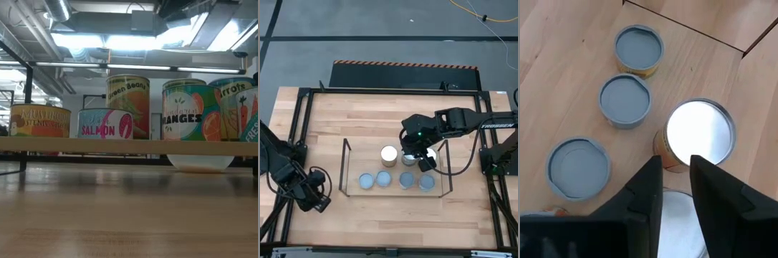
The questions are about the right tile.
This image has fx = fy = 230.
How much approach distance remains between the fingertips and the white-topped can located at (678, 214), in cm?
6.4 cm
